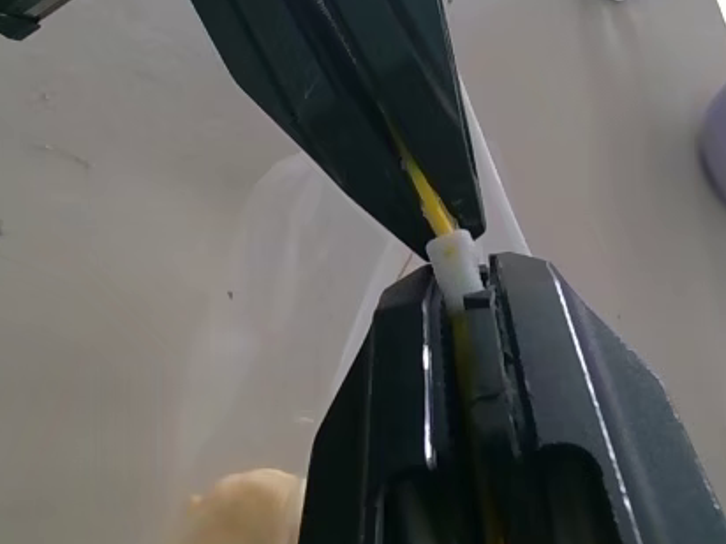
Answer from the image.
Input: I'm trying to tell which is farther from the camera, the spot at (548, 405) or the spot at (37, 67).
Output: The spot at (37, 67)
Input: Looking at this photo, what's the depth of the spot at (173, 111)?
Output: Around 24.3 centimeters
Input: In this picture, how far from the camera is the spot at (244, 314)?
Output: Around 23.9 centimeters
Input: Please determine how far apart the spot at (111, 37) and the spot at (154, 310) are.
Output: Around 9.5 centimeters
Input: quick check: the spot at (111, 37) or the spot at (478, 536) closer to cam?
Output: The spot at (478, 536)
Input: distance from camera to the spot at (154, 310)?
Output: Around 21.9 centimeters
